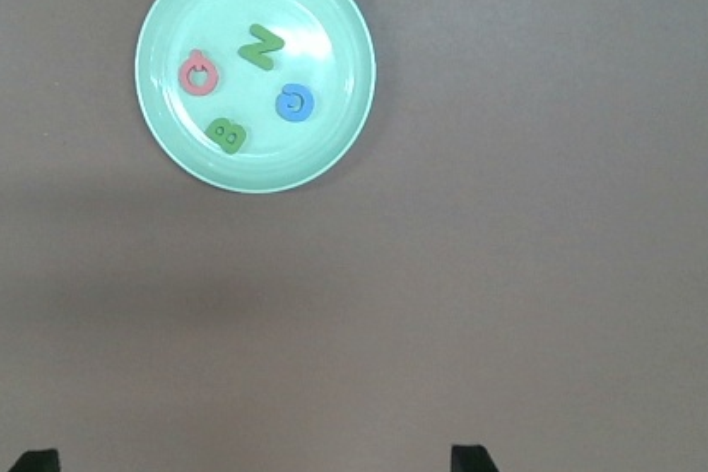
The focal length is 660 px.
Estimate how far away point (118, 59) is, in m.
0.57
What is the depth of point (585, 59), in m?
0.56
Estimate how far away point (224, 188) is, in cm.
58.6
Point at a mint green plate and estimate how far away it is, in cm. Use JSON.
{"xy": [255, 60], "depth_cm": 56.3}
